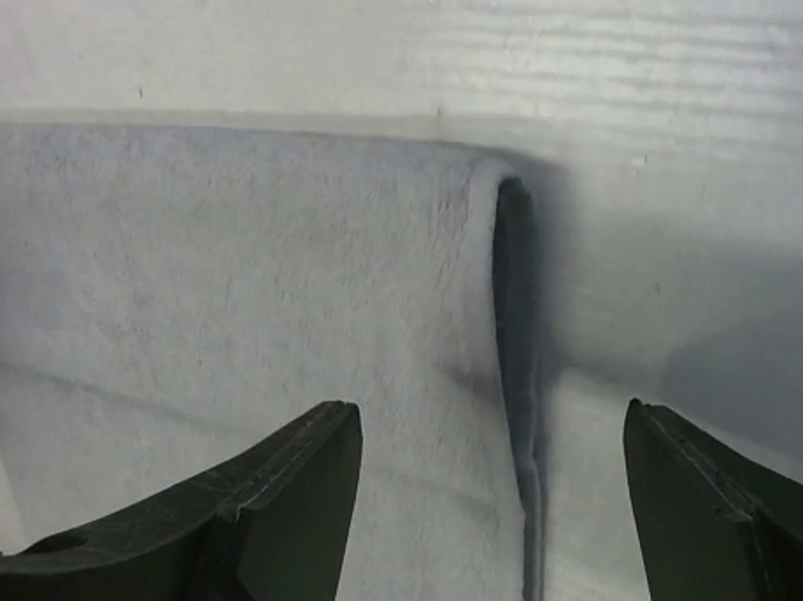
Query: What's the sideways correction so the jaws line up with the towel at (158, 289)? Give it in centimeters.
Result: left: 10.9
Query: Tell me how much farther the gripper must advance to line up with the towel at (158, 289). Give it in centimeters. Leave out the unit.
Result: 7.5
